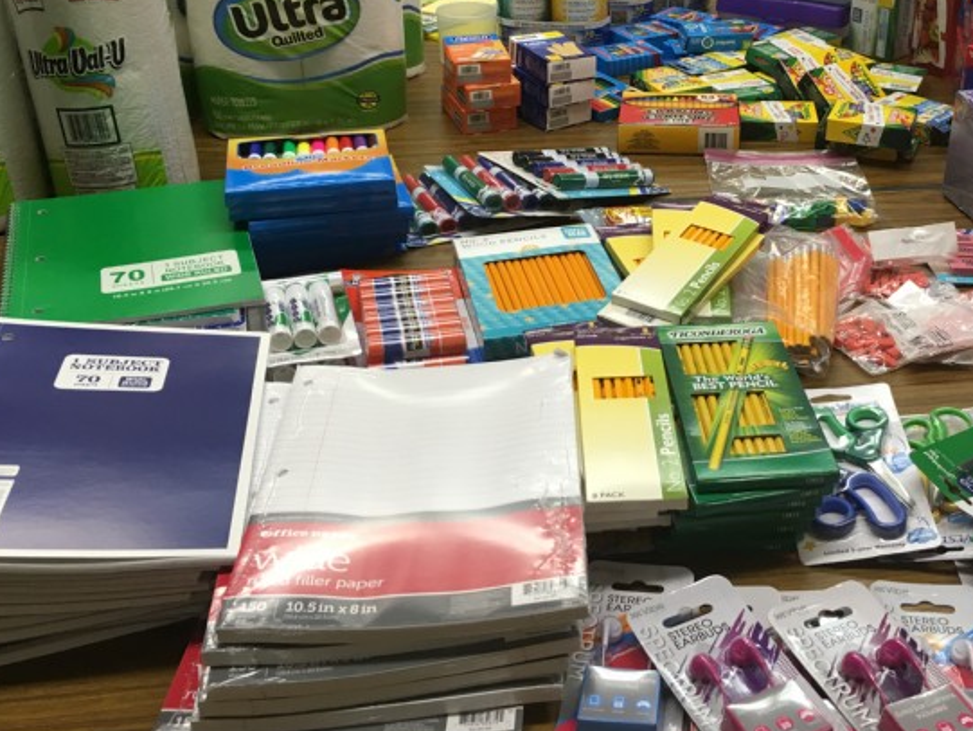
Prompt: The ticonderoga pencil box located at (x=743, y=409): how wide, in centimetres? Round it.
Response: I'd estimate 11 cm.

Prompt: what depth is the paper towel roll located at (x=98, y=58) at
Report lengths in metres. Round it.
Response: I'd estimate 1.74 m.

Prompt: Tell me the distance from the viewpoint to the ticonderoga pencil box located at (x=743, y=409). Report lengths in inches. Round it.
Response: Depth: 55 in.

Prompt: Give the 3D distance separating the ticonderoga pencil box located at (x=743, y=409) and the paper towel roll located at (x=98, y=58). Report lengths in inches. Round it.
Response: It's about 31 in.

